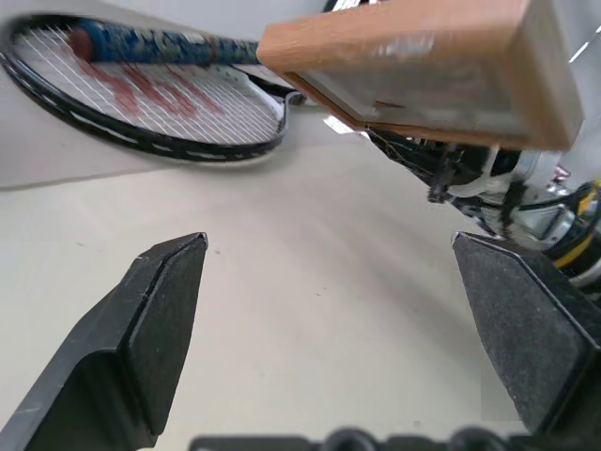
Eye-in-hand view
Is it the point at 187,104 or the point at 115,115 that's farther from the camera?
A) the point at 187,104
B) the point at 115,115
A)
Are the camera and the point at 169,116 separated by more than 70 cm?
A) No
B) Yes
A)
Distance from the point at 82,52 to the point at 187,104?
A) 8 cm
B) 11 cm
B)
